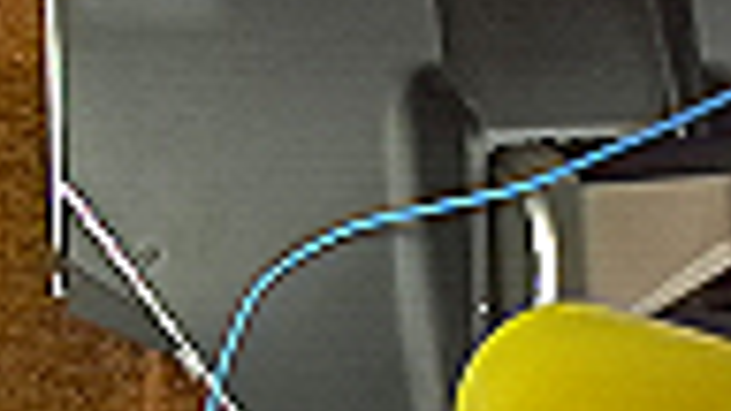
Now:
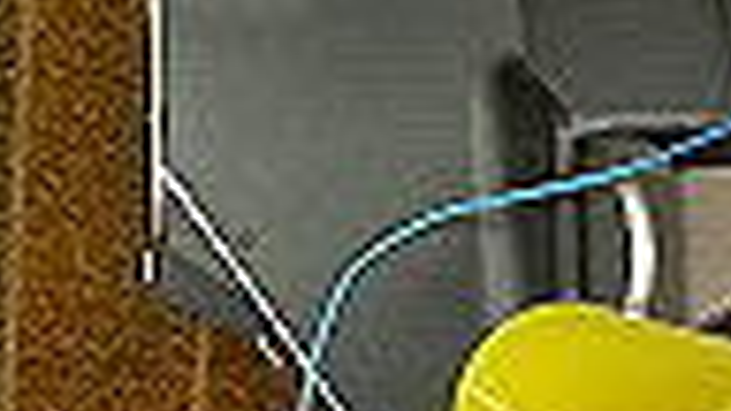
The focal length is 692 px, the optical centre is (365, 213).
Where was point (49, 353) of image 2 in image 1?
out of view
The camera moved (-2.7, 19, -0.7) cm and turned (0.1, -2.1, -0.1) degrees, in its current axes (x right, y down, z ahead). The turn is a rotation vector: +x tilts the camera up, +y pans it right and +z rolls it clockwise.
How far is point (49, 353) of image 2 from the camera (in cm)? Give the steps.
Match in image 1: out of view, so can't triangulate
Depth by eye ≈ 67.6 cm
